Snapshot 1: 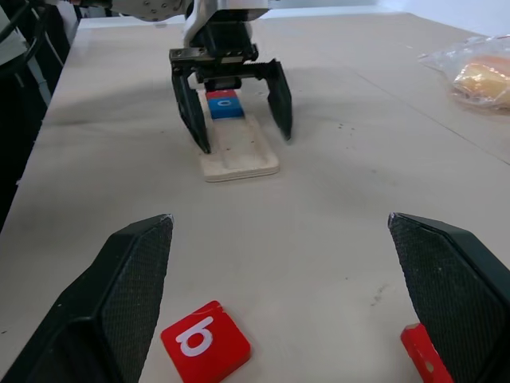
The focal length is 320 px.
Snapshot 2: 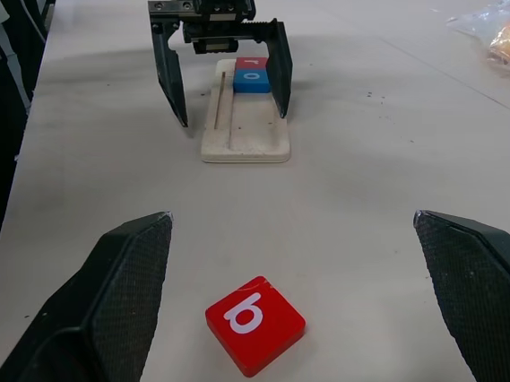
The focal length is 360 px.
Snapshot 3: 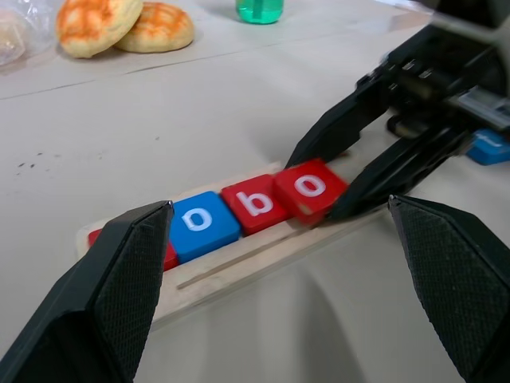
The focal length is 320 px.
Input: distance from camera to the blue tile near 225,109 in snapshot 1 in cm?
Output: 31.8 cm
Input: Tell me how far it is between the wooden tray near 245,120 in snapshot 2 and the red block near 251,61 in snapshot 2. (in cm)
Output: 10.0 cm
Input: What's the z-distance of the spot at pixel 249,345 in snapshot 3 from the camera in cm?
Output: 11.5 cm
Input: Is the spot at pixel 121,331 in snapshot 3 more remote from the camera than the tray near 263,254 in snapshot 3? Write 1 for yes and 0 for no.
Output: 0
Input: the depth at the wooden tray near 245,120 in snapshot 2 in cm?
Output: 27.0 cm
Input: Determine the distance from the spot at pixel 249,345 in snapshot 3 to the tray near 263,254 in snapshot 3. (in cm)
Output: 4.1 cm
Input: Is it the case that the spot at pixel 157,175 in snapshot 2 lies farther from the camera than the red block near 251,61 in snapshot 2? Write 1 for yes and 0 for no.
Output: 0
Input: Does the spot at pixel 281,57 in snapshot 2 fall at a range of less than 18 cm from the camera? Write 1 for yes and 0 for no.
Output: 0
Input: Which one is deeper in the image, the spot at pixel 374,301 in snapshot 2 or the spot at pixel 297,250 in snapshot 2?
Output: the spot at pixel 297,250 in snapshot 2
